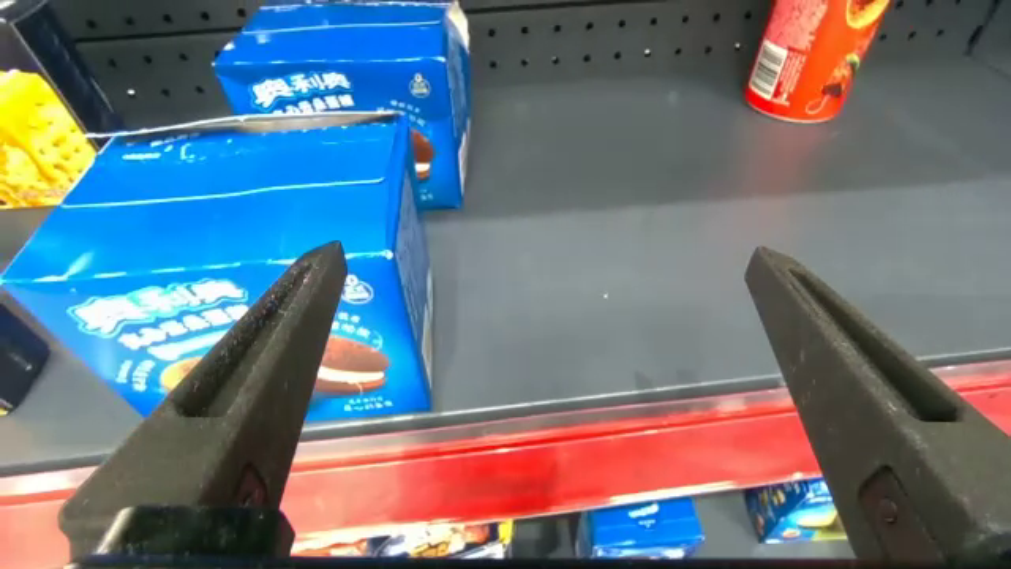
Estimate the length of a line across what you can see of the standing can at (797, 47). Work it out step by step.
Physical size ≈ 6.3 cm
Opposite edges: (763, 36), (858, 68)
Apparent size = √((858 - 763)² + (68 - 36)²) = 100 px
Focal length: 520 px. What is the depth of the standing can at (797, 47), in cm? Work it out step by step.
Distance = focal length · physical size / apparent size = 520 · 6.3 / 100 = 32.8 cm
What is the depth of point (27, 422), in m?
0.20
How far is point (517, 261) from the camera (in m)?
0.26
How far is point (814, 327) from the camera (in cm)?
9.4
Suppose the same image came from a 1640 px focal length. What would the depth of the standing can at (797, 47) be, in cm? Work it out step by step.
Distance = focal length · physical size / apparent size = 1640 · 6.3 / 100 = 103.3 cm
